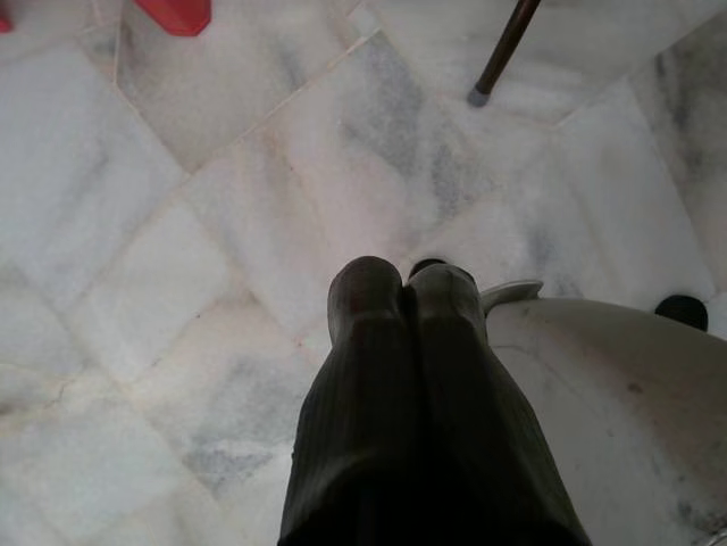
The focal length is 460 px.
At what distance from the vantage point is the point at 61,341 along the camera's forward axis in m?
0.70

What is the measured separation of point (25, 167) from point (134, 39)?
9.87 inches

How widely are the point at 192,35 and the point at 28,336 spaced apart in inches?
20.10

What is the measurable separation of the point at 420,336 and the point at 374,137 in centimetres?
59.6

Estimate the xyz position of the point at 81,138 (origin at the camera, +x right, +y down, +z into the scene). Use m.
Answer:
(-0.410, -0.196, 0.671)

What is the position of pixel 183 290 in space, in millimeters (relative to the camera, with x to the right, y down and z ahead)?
(-261, 26, 673)

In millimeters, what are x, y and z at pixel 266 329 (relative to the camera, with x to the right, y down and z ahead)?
(-138, 82, 666)

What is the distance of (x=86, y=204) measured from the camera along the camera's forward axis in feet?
2.23

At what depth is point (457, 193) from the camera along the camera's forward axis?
632mm

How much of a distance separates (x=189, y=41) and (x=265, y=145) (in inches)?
7.16

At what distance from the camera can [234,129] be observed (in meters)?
0.65

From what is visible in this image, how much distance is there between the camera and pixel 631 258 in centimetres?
62.1

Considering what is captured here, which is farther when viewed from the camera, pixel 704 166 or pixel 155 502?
pixel 155 502

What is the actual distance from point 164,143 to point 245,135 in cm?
12.1

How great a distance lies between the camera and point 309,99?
0.64 m

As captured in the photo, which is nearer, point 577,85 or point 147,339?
point 577,85

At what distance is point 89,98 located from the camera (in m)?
0.67

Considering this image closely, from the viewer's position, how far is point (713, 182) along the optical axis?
1.997ft

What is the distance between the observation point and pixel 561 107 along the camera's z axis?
2.023ft

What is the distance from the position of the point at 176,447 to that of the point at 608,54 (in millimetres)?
830

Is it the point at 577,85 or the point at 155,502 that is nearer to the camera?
the point at 577,85
